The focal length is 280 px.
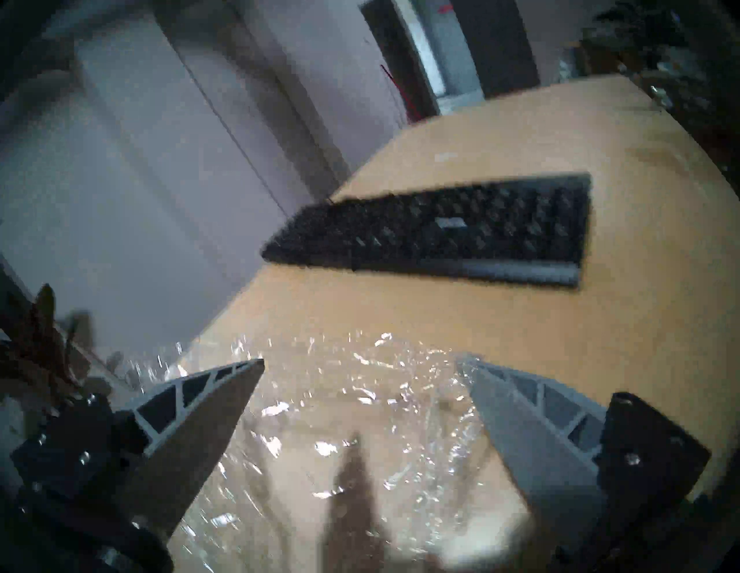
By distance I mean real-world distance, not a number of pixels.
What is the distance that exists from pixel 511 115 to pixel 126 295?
170.9 centimetres

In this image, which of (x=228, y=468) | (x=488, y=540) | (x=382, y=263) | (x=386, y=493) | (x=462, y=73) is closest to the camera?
(x=488, y=540)

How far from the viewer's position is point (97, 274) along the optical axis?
114.5 cm

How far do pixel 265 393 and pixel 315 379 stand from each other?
0.05m

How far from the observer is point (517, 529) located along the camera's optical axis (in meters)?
0.10

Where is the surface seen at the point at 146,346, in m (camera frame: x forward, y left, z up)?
(1.327, 1.146, -0.322)

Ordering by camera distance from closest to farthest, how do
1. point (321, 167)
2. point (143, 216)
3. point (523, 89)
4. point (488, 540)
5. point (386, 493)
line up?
point (488, 540)
point (386, 493)
point (143, 216)
point (321, 167)
point (523, 89)

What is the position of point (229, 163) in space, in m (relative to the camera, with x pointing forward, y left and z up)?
(1.499, 0.769, 0.684)

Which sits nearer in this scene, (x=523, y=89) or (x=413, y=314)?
(x=413, y=314)

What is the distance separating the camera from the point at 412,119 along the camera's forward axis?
3473mm

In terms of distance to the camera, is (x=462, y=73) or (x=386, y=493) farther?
(x=462, y=73)

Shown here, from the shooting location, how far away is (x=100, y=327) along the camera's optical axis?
115.3cm

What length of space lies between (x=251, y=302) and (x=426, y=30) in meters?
6.52

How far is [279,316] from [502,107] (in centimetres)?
62.9

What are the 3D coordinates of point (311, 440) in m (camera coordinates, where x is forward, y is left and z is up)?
(0.183, 0.037, -0.106)

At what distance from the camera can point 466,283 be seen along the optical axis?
8.95 inches

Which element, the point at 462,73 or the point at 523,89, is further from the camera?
the point at 462,73

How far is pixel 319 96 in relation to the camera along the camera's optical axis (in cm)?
203.2

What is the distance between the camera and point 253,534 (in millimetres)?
146

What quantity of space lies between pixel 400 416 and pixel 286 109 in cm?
242.1

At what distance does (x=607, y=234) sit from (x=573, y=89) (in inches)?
20.88

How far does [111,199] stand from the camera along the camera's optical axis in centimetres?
118.1

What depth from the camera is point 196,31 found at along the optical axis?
1.42 meters
